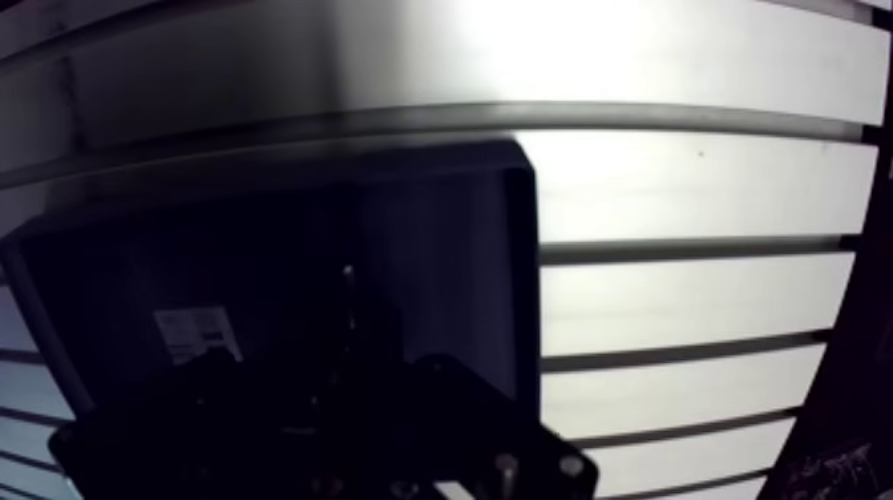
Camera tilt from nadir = 25°
